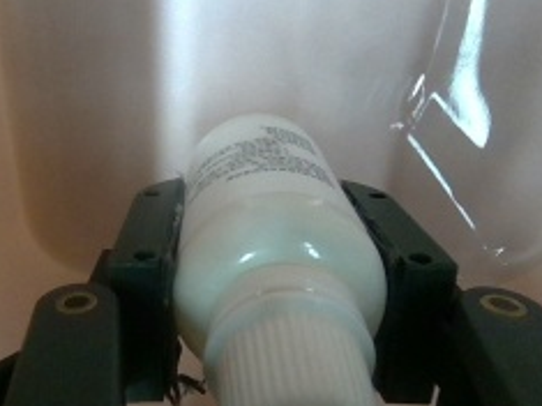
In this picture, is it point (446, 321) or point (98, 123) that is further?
point (98, 123)

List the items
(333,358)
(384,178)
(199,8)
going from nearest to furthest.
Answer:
(333,358)
(199,8)
(384,178)

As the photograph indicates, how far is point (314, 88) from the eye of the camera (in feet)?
0.39

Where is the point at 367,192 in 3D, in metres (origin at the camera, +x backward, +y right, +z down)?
(-0.106, 0.019, -0.002)

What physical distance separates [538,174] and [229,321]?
0.337 ft

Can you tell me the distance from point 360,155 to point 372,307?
5.9cm

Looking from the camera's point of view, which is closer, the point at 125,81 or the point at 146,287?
the point at 146,287

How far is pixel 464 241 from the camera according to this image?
0.14 metres

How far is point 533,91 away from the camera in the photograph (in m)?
0.12

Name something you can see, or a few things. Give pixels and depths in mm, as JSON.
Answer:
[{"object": "white squeeze bottle", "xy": [277, 271], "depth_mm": 71}]

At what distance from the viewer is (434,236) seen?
142 mm

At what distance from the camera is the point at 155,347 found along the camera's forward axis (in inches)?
3.03

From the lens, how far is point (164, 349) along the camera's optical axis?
3.06 inches

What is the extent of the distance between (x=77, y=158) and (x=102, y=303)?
2.58 inches

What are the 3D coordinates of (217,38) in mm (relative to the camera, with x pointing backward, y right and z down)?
(-112, -12, -37)

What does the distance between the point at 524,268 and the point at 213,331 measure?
11.3cm

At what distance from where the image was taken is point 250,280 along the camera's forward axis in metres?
0.07

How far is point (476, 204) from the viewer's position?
0.455 feet
